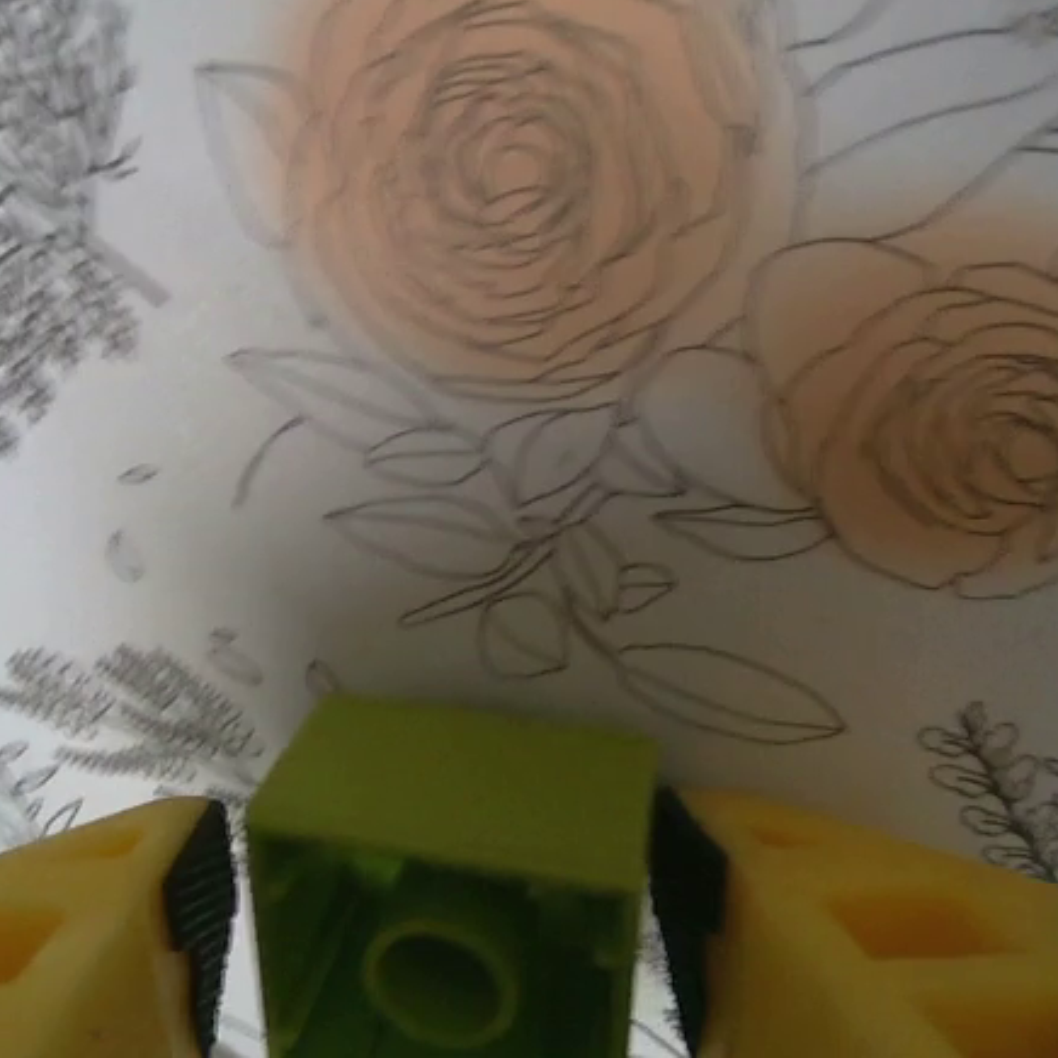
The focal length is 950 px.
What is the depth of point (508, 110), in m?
0.07
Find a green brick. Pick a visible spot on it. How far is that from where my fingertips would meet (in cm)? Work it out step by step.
Where the fingertips would meet: at (443, 836), depth ≈ 9.3 cm
Green brick: at (450, 857), depth ≈ 7.7 cm
Forward = object depth − fingertip depth = 7.7 − 9.3 = -1.6 cm
Right of the fingertips ≈ 0.0 cm
Down from the fingertips ≈ -0.4 cm
Total distance = √(forward² + right² + down²) = √((-1.6)² + 0.0² + (-0.4)²) = 1.6 cm
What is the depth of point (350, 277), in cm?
8.2
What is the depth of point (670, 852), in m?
0.09
